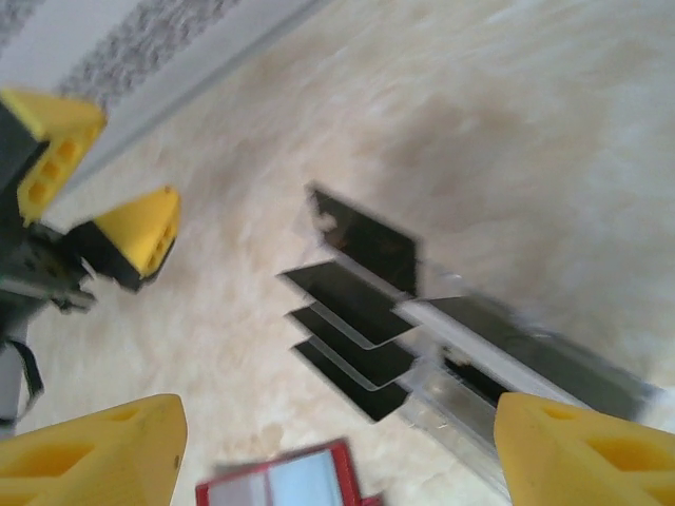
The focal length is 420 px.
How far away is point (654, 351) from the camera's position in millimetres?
229

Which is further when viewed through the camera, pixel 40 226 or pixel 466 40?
pixel 466 40

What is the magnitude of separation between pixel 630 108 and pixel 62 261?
1.225 feet

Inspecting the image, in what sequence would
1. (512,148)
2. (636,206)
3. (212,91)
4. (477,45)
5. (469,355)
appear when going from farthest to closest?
(212,91) → (477,45) → (512,148) → (636,206) → (469,355)

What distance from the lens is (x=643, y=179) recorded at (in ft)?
0.819

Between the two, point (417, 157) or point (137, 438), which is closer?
point (137, 438)

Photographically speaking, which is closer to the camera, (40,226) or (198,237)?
(40,226)

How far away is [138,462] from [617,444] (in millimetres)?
84

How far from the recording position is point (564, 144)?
279 millimetres

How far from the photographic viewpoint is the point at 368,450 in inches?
12.15

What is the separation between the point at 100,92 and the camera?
0.566 m

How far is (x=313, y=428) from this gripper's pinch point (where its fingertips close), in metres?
0.268

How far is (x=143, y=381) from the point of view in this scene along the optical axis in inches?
18.78

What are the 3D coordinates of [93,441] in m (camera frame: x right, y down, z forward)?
(-0.042, 0.031, 0.070)

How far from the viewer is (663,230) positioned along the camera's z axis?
0.239m

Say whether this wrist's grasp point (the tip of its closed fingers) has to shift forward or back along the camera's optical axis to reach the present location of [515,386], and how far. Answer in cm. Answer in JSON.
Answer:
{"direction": "forward", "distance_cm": 6.1}

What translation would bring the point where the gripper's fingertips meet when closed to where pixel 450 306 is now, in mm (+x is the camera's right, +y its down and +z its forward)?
(56, -11, 115)

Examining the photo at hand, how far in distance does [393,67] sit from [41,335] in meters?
0.654

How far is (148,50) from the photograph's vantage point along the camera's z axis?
0.515 meters

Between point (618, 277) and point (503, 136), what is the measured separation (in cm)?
12.6

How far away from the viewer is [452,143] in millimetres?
326

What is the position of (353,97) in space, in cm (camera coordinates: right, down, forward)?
(1.5, -15.2, 39.3)

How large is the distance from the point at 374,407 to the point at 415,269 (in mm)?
101

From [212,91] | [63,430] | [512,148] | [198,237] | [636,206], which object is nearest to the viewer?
[63,430]

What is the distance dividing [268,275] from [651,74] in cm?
33.1

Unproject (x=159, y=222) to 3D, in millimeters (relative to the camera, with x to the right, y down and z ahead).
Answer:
(-126, -24, 292)

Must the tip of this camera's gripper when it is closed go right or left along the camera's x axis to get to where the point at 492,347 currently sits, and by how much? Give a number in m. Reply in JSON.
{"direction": "right", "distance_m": 0.062}
